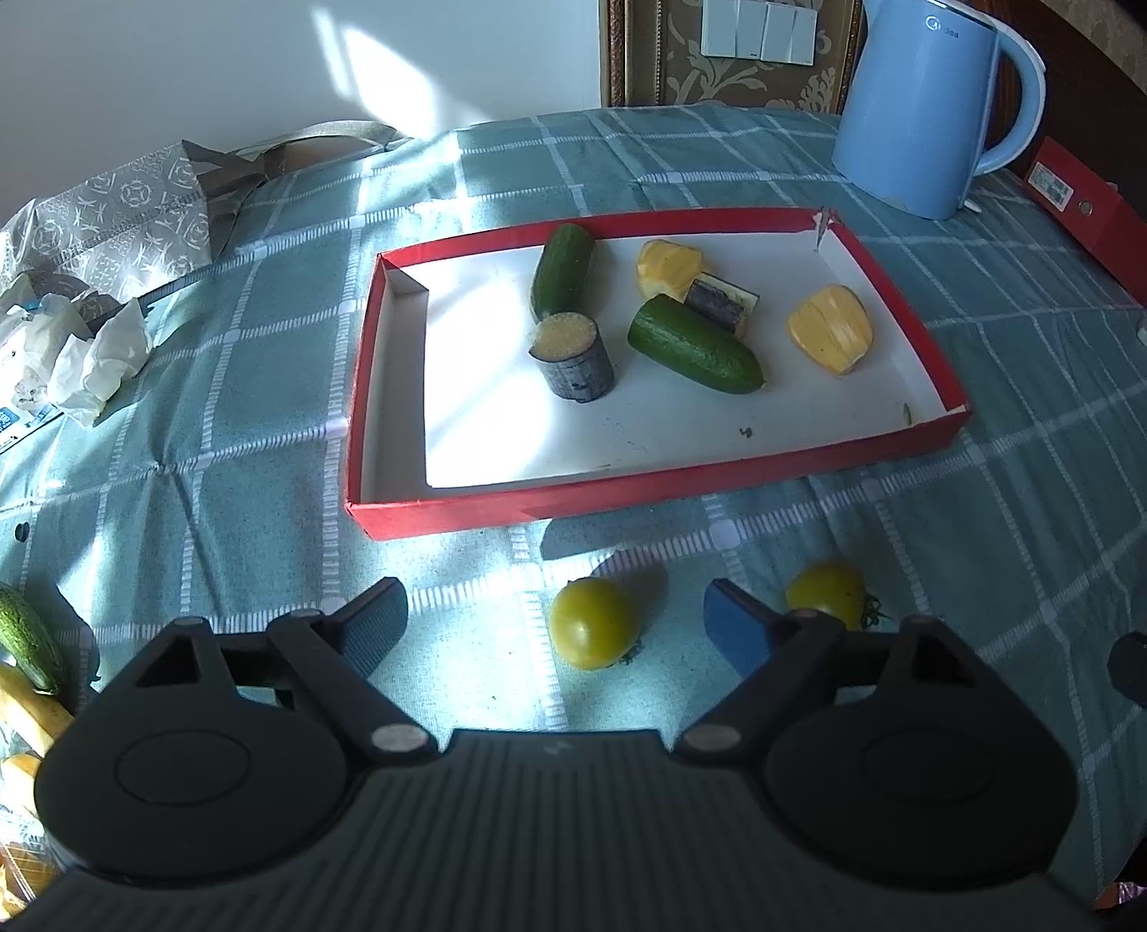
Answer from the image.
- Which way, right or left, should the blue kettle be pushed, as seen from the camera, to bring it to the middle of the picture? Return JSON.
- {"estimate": "left"}
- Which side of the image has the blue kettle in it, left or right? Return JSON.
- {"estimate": "right"}
